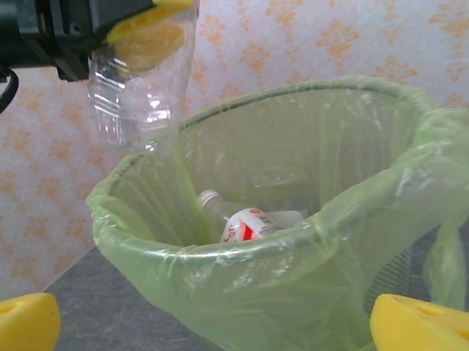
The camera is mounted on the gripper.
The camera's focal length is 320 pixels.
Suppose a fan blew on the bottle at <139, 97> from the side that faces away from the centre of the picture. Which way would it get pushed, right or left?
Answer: Right
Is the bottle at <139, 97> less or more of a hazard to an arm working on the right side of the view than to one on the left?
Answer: Less
